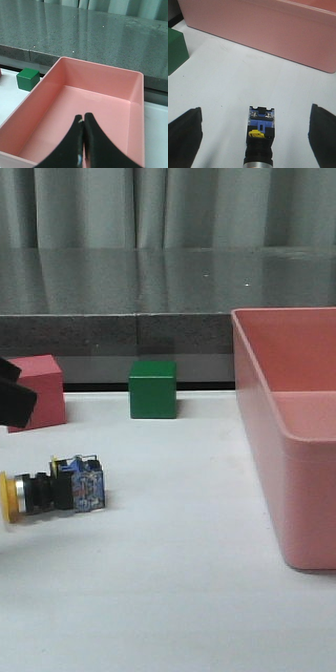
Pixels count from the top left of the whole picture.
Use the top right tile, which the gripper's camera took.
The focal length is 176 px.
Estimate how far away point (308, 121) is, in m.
0.231
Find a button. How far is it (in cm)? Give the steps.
Position in the image: (259, 140)
Edges: (246, 139), (273, 141)
Size in pixels = √((273 − 246)² + (141 − 139)²) = 27 px
Actual size ≈ 2.8 cm
Distance = focal length × actual size ÷ size in pixels = 176 × 2.8 ÷ 27 = 18.3 cm
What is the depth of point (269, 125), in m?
0.190
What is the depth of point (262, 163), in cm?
16.6
